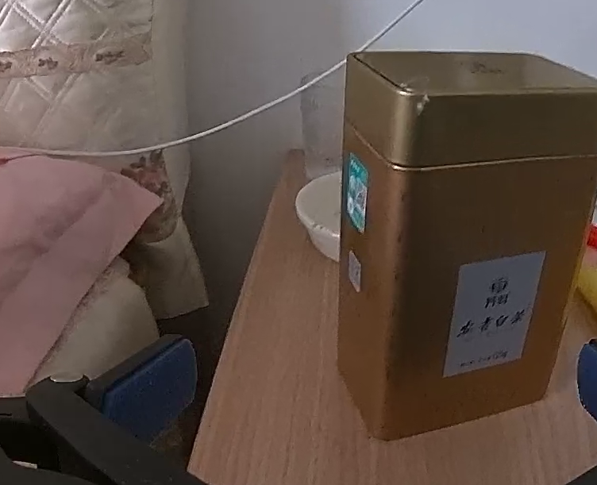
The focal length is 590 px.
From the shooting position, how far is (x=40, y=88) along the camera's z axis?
1.567 feet

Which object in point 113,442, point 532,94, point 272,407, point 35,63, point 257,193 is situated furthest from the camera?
point 257,193

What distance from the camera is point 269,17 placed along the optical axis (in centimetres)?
57.7

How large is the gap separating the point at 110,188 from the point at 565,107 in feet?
1.267

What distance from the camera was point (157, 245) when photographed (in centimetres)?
57.6

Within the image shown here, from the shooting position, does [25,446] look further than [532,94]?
No

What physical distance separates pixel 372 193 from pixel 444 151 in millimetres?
44

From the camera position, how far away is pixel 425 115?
23.4 centimetres

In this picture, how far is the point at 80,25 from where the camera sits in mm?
457

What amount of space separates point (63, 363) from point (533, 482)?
328 mm

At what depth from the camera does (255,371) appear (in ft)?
1.201

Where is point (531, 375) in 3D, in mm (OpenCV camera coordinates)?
(132, 79, 318)

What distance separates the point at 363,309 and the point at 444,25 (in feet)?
1.258

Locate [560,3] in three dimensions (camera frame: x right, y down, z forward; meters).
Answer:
(0.270, -0.254, 0.546)

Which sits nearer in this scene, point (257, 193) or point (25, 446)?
point (25, 446)

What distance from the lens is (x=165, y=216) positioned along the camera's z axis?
1.854 feet

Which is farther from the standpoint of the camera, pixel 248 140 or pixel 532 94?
pixel 248 140

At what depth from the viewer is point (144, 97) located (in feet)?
1.633

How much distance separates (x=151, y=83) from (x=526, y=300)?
14.33 inches

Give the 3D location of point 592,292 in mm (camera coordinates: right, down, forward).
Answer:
(214, 39, 397)

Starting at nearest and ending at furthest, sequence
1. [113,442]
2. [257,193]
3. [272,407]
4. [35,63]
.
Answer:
[113,442] → [272,407] → [35,63] → [257,193]

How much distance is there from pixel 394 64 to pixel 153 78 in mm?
290

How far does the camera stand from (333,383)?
1.166 ft
